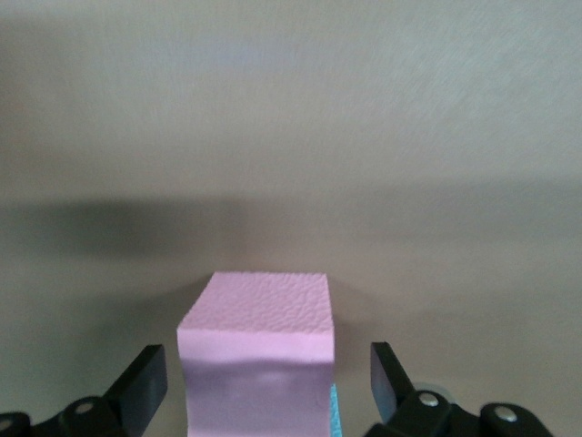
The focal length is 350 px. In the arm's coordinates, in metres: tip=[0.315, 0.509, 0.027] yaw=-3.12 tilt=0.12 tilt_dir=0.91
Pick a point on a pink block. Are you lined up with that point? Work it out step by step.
Pink block: at (260, 314)
Where the gripper would land: (270, 348)
Error right in the image: about 0.000 m
Error up in the image: about 0.024 m
Image right, in the arm's axes = (cos(yaw), sin(yaw)) = (cos(-3.12), sin(-3.12)) = (-1.000, -0.022)
Image up, in the arm's axes = (-sin(yaw), cos(yaw)) = (0.022, -1.000)
Move = error right * image right + error up * image up = 0.000 * (-1.000, -0.022) + 0.024 * (0.022, -1.000) = (0.001, -0.024) m
Goal = tip + move = (0.315, 0.509) + (0.001, -0.024) = (0.316, 0.485) m
Length of the move = sqrt(0.001^2 + (-0.024)^2) = 0.024 m
Lined up (within 0.02 m)? 0.024 >= 0.02, so no
